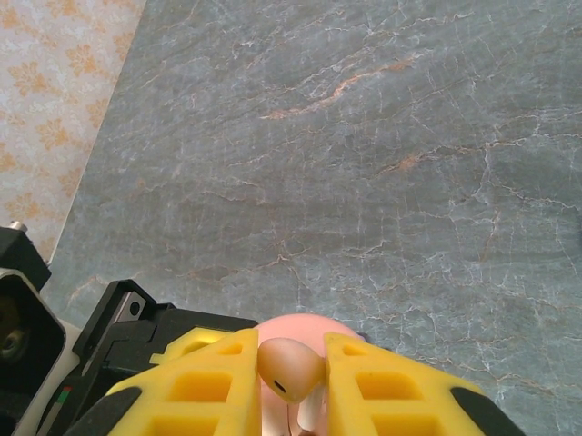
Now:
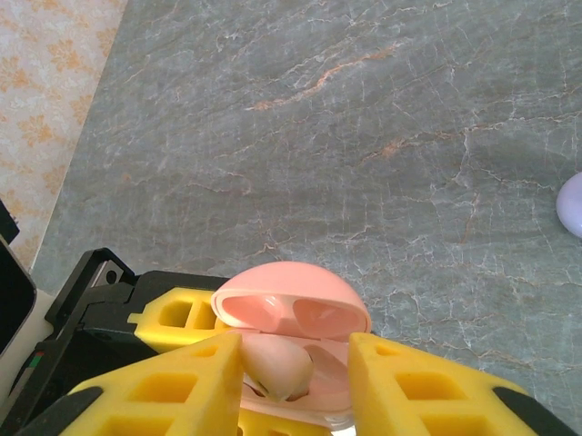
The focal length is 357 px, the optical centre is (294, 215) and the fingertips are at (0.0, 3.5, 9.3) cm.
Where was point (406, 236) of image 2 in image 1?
[423, 252]
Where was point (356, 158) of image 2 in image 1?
[373, 171]
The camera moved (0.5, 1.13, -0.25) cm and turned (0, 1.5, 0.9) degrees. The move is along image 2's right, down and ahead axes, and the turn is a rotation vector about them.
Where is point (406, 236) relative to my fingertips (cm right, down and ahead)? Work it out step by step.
Match in image 1: (423, 252)
Lens distortion: small
Without the rotation = (423, 252) rotated by (0, -1.5, -0.9) degrees = (413, 250)
Parallax in y = 250 - 236 = 14 px
Pixels from centre = 250 - 215 = 35 px
Depth = (focal length · move down - pixels from centre · move ahead) / parallax = (357 · 1.13 - 35 · (-0.25)) / 14 = (403.41 - (-8.75)) / 14 = 412.16 / 14 = 29.4 cm
Right of the camera = (x - centre x) · depth / focal length = (406 - 294) · 29.4 / 357 = 9.2 cm
Down from the camera = (y - centre y) · depth / focal length = (236 - 215) · 29.4 / 357 = 1.7 cm
From the fingertips = (right, down, depth) - fingertips = (9.2, 1.7, 29.4) - (0.0, 3.5, 9.3) = (9.2, -1.8, 20.1) cm
Would the fingertips close on that exact spot? no
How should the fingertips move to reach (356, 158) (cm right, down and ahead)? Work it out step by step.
Match in image 1: (373, 171)
Lens distortion: small
Without the rotation = (373, 171) rotated by (0, -1.5, -0.9) degrees = (363, 170)
Parallax in y = 170 - 158 = 12 px
Pixels from centre = 170 - 215 = -45 px
Depth = (focal length · move down - pixels from centre · move ahead) / parallax = (357 · 1.13 - (-45) · (-0.25)) / 12 = (403.41 - 11.25) / 12 = 392.16 / 12 = 32.7 cm
Right of the camera = (x - centre x) · depth / focal length = (356 - 294) · 32.7 / 357 = 5.7 cm
Down from the camera = (y - centre y) · depth / focal length = (158 - 215) · 32.7 / 357 = -5.2 cm
From the fingertips = (right, down, depth) - fingertips = (5.7, -5.2, 32.7) - (0.0, 3.5, 9.3) = (5.7, -8.7, 23.4) cm
Would the fingertips close on that exact spot? no
